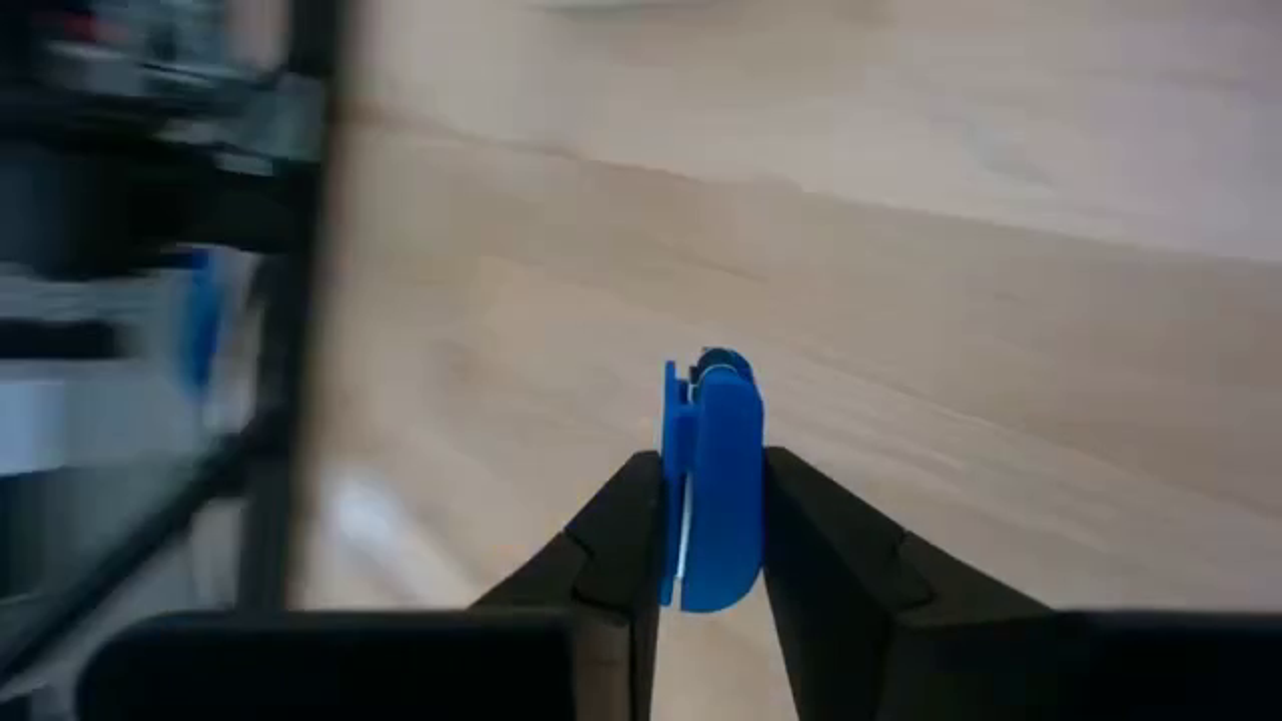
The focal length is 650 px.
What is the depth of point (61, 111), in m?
0.300
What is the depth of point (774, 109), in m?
0.198
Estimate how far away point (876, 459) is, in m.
0.180
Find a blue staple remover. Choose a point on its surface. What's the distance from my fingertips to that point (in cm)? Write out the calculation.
Where the fingertips would meet: at (706, 473), depth: about 10.9 cm
Blue staple remover: at (712, 433), depth: about 9.1 cm
Ahead = object depth - fingertip depth = 9.1 - 10.9 = -1.8 cm
Right of the fingertips: about -0.1 cm
Down from the fingertips: about -0.9 cm
Straight-line distance = sqrt(ahead^2 + right^2 + down^2) = sqrt((-1.8)^2 + (-0.1)^2 + (-0.9)^2) = 2.0 cm
